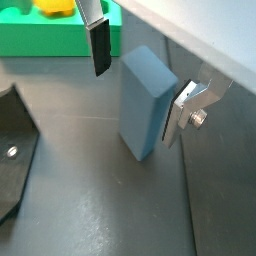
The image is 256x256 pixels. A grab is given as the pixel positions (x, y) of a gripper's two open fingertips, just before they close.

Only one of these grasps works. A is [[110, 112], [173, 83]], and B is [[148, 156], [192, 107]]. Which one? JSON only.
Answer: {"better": "A", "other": "slips"}

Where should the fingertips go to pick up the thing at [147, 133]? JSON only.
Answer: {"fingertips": [[118, 69], [174, 132]]}

